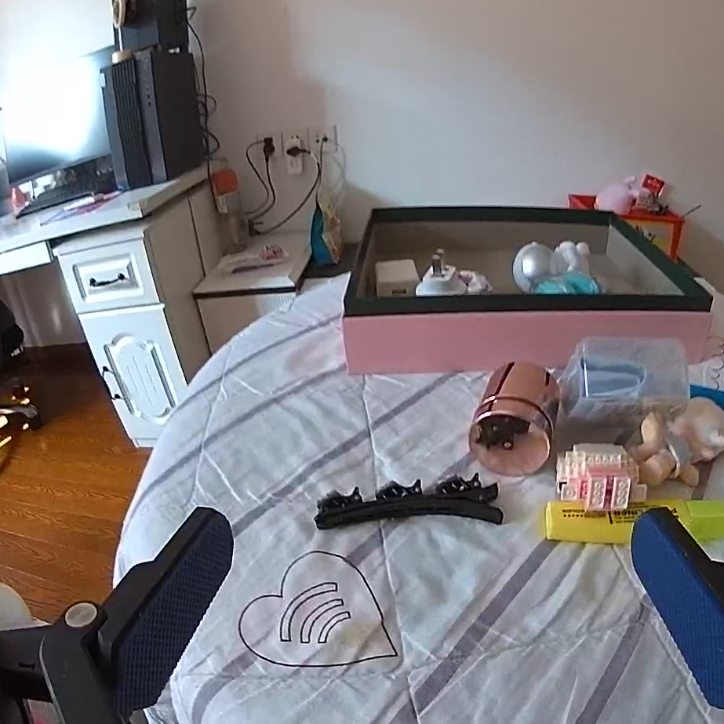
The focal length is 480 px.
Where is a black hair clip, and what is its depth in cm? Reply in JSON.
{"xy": [463, 498], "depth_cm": 23.9}
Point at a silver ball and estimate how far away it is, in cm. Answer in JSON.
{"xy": [532, 264], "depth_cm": 41.7}
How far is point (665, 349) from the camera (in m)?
0.225
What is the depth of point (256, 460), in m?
0.269
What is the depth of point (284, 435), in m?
0.287
